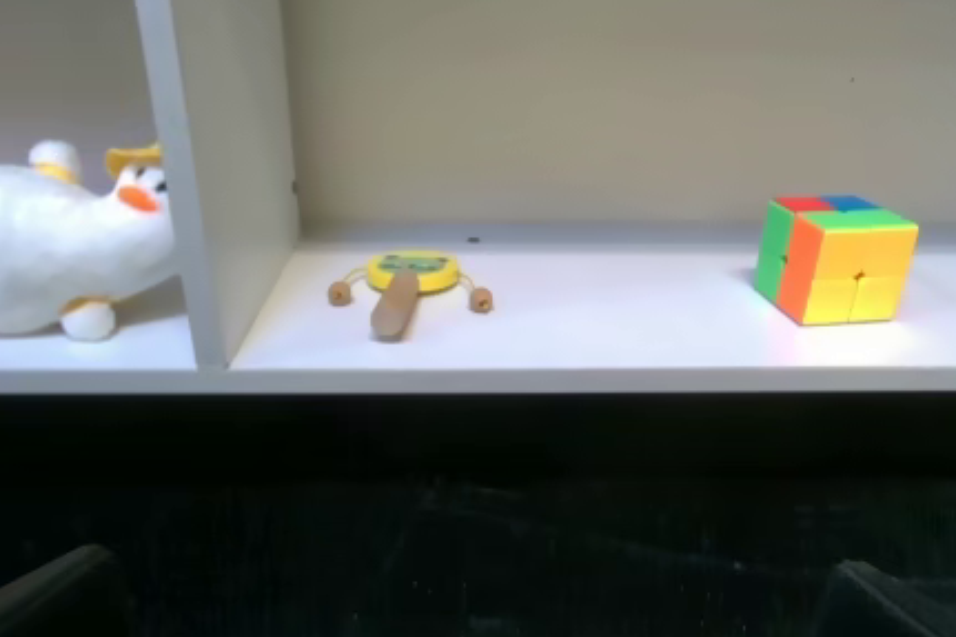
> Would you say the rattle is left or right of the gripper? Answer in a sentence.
That's left.
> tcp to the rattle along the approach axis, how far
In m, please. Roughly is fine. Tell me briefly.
0.29 m more.
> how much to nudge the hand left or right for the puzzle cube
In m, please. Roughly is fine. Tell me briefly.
Looks like 0.16 m to the right.
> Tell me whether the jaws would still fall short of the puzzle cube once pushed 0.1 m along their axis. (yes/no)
Yes
